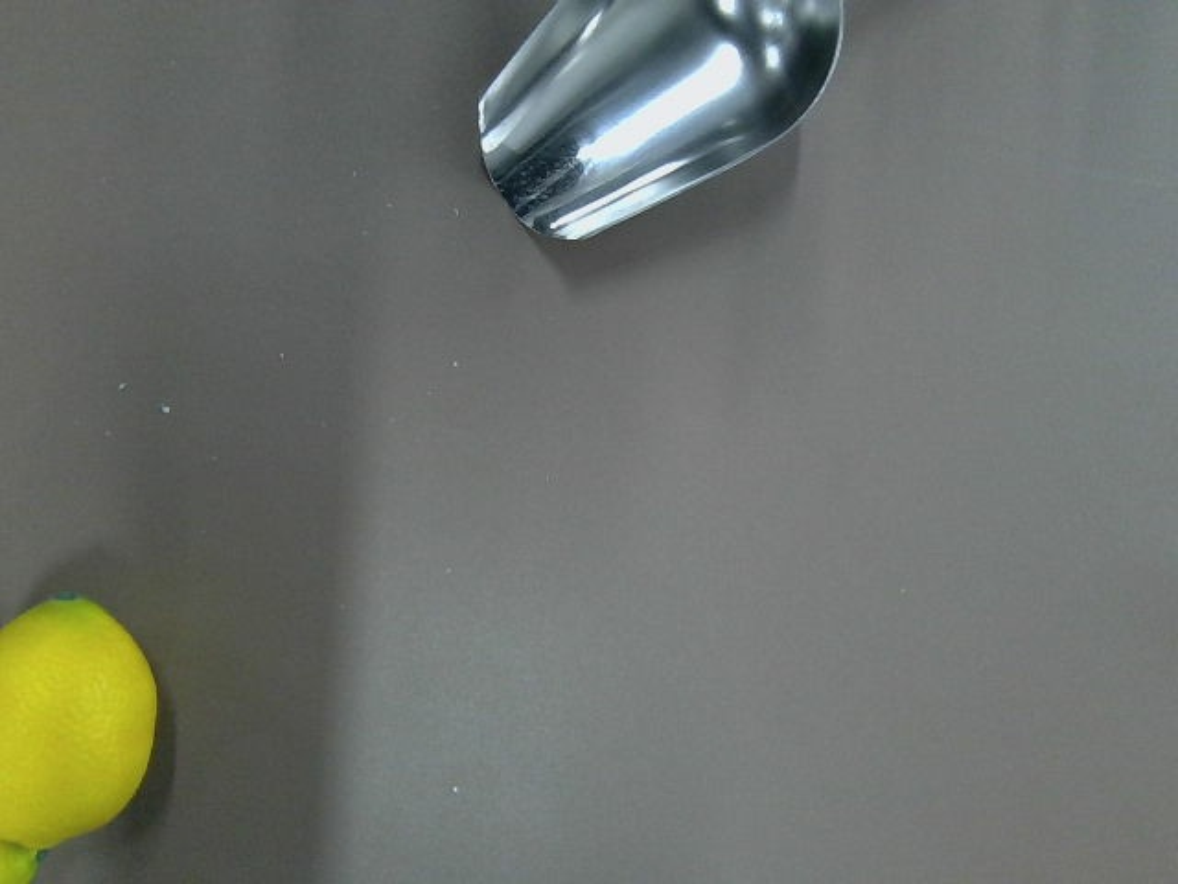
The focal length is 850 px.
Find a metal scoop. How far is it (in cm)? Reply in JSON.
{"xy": [645, 109], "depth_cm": 33.4}
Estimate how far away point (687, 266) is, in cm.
36.1
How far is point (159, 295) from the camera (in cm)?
34.4
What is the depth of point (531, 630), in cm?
36.3
